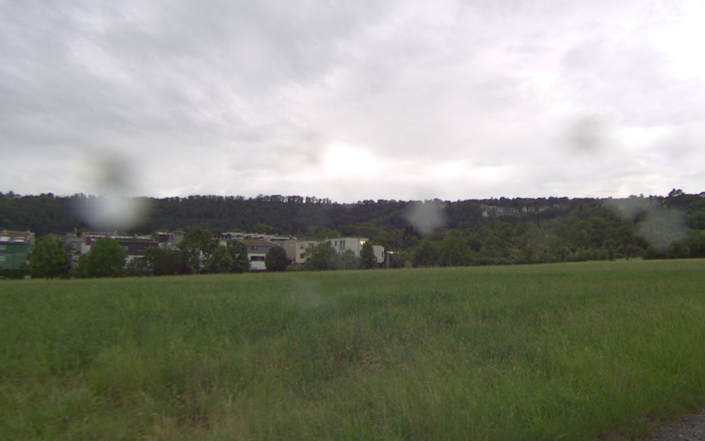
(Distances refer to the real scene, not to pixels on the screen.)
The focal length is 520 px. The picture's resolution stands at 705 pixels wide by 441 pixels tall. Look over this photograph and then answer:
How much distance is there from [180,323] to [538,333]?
515 centimetres

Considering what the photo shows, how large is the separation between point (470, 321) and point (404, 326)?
4.65 ft

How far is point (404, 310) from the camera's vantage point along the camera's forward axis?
909 cm

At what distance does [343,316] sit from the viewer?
7947mm

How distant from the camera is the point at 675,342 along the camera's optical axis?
21.8ft

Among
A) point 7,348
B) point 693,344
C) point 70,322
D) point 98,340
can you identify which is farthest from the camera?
point 70,322

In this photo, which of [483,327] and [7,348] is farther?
[483,327]

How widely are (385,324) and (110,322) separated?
4.06 m

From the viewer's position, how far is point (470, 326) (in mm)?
7790

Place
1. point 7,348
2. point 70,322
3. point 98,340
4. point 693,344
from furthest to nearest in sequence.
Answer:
point 70,322
point 693,344
point 98,340
point 7,348

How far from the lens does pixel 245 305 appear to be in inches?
371

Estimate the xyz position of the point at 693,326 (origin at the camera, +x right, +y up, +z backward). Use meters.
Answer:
(5.00, -1.50, -7.36)

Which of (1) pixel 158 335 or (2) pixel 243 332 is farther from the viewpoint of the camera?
(2) pixel 243 332

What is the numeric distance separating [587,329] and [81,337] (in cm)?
655

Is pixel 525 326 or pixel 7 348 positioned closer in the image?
pixel 7 348

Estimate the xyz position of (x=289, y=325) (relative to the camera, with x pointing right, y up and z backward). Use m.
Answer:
(-0.98, -1.59, -8.15)

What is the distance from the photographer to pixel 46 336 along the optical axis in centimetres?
636

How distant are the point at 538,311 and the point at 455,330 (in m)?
1.65

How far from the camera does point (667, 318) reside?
8102mm

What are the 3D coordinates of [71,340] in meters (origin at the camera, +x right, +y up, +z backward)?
(-3.11, -1.28, -5.84)

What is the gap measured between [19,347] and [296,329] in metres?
3.17

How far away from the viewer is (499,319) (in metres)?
7.61

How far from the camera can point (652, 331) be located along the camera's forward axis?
728 cm
